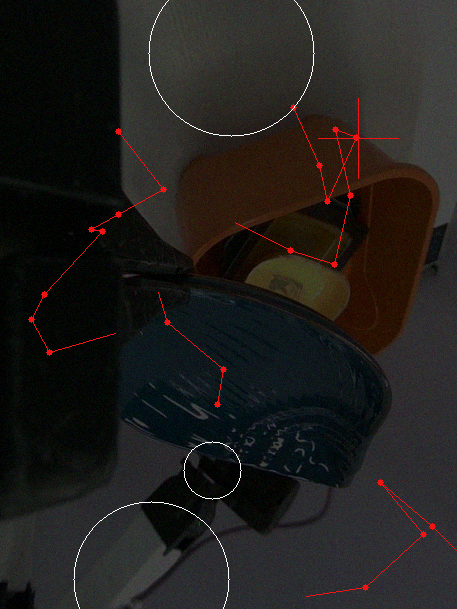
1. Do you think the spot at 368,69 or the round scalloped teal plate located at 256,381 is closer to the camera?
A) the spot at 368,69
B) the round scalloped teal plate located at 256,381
B
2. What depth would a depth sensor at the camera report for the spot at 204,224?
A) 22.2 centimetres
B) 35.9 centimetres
B
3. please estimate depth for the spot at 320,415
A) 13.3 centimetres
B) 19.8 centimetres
B
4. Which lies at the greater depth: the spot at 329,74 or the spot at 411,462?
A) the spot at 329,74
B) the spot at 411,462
B
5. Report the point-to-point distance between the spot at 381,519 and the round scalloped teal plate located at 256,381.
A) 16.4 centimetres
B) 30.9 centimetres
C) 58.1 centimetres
C
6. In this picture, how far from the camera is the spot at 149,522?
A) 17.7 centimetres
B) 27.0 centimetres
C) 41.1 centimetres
C
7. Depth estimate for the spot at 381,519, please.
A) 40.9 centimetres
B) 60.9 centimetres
B
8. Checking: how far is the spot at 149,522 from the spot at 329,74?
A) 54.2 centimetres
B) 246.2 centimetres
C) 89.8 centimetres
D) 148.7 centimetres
A
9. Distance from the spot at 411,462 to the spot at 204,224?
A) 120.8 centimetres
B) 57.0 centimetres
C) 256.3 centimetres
B
